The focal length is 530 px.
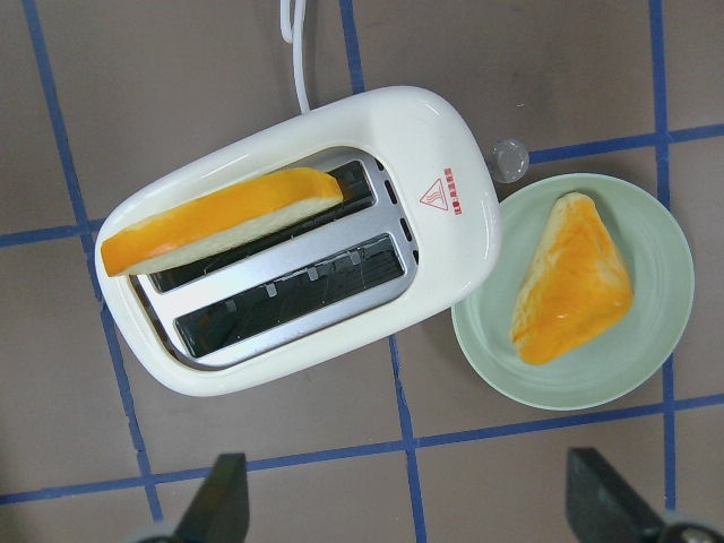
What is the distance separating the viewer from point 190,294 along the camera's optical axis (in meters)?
0.291

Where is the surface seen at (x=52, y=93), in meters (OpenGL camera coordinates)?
(-0.249, 0.143, -0.418)

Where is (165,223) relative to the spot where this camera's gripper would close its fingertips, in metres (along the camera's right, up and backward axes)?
(-0.089, 0.076, -0.045)

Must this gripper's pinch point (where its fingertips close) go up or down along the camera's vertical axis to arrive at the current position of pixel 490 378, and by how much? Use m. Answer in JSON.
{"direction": "down", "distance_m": 0.032}

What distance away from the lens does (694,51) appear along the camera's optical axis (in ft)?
1.355

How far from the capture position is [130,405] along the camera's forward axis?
1.565 ft

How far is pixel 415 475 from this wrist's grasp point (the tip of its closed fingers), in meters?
0.357

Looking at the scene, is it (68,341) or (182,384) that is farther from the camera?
(68,341)

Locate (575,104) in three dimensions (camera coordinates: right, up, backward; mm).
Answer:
(169, 134, -422)

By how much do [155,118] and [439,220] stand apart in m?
0.271

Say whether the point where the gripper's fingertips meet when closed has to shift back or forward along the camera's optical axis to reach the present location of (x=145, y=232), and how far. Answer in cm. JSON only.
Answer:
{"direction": "forward", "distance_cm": 4.7}

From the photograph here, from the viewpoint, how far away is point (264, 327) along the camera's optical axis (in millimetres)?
303

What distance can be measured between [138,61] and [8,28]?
0.342 ft

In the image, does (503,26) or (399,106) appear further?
(503,26)

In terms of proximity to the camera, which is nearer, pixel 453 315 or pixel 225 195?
pixel 225 195

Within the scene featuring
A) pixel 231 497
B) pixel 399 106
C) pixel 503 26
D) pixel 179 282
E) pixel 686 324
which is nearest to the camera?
pixel 231 497

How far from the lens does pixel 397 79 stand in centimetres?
41.7

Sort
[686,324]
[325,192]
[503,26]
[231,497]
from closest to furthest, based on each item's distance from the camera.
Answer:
[231,497]
[325,192]
[503,26]
[686,324]

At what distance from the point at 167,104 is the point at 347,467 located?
353 mm

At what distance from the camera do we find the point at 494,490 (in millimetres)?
493

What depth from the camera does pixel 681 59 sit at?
41.4 centimetres

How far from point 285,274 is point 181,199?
67mm

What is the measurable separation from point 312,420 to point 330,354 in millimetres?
204

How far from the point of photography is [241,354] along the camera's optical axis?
0.298 m

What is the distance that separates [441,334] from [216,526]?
0.360 metres

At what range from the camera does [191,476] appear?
1.612 ft

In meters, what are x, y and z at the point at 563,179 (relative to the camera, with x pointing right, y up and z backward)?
(0.157, 0.073, -0.414)
